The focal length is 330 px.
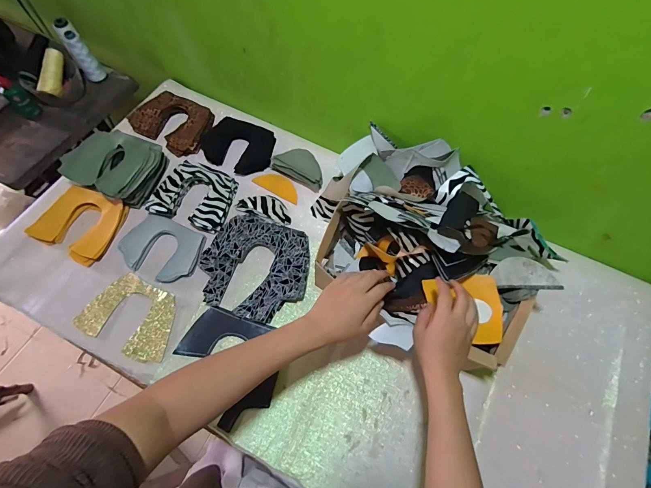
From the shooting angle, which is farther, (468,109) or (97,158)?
(97,158)

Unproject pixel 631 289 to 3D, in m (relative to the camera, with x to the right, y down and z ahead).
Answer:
(0.579, 0.086, 0.612)

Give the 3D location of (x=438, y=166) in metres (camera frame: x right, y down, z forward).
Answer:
(0.204, -0.139, 0.587)

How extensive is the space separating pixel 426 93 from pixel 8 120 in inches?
36.82

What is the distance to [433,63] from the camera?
0.496 m

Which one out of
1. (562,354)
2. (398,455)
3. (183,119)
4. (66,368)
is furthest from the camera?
(66,368)

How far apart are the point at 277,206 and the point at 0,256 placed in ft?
1.739

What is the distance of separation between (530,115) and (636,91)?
11.5 cm

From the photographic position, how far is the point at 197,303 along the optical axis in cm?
60.5

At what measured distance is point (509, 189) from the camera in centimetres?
61.2

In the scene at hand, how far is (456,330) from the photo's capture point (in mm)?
439

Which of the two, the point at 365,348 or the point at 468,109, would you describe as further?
the point at 365,348

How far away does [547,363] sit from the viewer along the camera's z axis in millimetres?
570

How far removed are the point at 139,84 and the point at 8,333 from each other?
1090mm

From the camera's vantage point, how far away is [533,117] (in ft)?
1.588

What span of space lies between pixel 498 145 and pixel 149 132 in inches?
28.79

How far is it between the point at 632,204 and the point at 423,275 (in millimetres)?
353

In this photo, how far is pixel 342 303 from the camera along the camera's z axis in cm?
43.4

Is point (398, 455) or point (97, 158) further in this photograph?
point (97, 158)

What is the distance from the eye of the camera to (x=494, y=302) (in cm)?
53.8

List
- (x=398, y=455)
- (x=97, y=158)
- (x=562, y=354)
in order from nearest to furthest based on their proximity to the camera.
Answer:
(x=398, y=455) < (x=562, y=354) < (x=97, y=158)

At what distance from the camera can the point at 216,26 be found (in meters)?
0.637

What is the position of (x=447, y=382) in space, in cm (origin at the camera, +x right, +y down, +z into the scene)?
(15.4, 17.5, 41.0)
